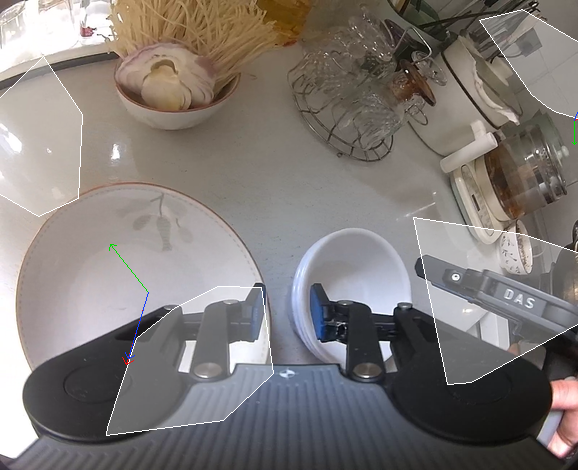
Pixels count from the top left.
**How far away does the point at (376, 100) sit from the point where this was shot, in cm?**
Around 25.2 cm.

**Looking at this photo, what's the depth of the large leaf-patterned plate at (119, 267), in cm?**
Around 18.3 cm.

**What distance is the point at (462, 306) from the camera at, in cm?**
Around 35.9 cm.

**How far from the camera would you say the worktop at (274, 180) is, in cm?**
Around 27.8 cm.

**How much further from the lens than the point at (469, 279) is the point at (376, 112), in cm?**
Around 10.2 cm.

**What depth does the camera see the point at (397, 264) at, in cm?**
Around 20.5 cm.

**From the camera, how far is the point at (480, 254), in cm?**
Around 42.5 cm.

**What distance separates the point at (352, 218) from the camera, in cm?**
Around 30.7 cm.

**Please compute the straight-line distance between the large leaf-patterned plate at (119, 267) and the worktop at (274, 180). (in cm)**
Around 17.2 cm.

